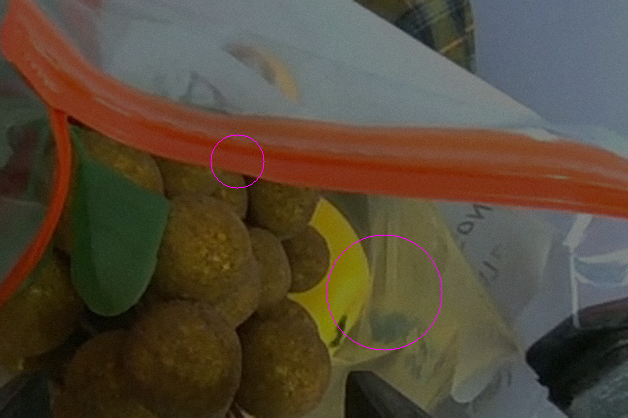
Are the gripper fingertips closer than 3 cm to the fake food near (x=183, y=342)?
yes

